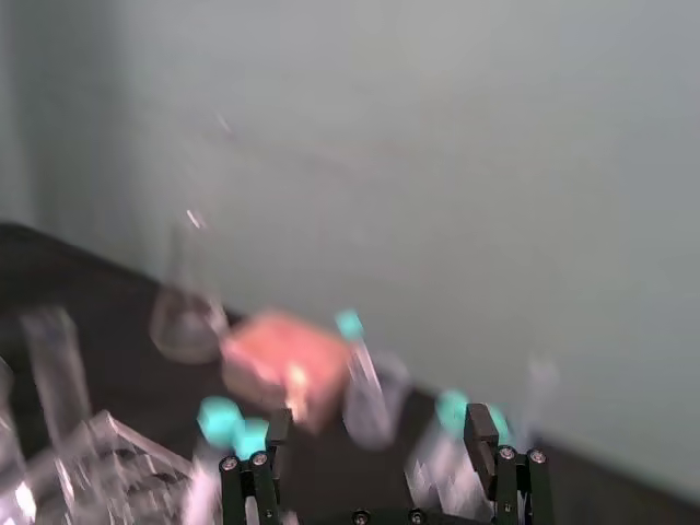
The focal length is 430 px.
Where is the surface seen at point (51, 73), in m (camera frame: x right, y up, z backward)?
(-0.527, 0.341, -0.744)

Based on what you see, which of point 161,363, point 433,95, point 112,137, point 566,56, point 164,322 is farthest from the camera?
point 112,137

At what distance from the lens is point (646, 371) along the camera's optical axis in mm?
504

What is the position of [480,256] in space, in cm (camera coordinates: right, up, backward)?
(15.9, 1.6, -54.1)

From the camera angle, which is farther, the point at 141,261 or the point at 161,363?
the point at 141,261

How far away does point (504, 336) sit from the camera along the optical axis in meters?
0.56

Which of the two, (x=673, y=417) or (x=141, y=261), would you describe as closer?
(x=673, y=417)

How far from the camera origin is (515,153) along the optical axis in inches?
19.15

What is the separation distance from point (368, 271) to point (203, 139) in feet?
1.07

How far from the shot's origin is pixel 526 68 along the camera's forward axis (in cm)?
45.7

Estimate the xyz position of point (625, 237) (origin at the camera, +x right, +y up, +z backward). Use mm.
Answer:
(297, 35, -468)

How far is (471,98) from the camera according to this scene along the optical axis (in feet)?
1.60

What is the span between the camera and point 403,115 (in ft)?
1.72

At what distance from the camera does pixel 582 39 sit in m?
0.43

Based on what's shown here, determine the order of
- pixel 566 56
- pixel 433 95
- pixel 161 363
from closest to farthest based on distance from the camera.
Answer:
pixel 566 56
pixel 433 95
pixel 161 363

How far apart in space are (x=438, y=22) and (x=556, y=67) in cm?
13.8

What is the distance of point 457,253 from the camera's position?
55.2 centimetres

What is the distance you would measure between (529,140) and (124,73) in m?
0.62

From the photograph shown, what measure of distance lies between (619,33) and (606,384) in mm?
394

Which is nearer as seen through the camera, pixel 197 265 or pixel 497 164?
pixel 497 164

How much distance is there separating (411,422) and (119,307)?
513mm

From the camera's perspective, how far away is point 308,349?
0.57 meters

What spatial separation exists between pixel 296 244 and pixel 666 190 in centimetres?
46.1
